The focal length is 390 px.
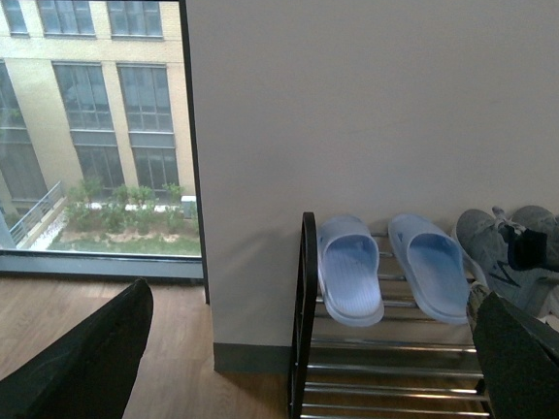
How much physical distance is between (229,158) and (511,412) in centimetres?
56.0

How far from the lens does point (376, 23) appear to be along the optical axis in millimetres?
505

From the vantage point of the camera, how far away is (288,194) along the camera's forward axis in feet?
2.098

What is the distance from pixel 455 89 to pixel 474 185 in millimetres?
158

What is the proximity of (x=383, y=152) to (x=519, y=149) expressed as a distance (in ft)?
0.659

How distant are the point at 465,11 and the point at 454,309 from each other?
386mm

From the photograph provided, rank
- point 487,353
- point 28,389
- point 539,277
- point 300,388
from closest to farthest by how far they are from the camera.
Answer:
point 28,389 < point 487,353 < point 539,277 < point 300,388

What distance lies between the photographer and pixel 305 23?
0.507m

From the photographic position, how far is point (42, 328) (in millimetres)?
1107

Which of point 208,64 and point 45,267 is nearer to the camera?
point 208,64

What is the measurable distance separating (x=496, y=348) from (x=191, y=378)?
1.005 meters

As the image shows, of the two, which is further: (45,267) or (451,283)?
(45,267)

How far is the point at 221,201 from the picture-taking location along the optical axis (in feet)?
2.149

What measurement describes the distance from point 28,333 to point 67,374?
127.9cm

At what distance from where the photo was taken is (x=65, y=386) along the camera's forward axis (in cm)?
6.4

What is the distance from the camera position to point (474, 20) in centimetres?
50.0

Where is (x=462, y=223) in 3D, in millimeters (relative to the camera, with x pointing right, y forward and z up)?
(291, 619, -22)

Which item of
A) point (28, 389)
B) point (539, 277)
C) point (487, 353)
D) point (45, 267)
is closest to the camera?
point (28, 389)

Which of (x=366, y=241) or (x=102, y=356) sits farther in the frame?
(x=366, y=241)

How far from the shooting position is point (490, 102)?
0.554 metres

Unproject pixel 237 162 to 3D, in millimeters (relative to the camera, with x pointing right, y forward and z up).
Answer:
(-67, 616, 75)

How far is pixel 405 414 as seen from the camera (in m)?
0.852

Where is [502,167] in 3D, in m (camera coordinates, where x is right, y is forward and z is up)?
(0.341, 0.596, 0.065)
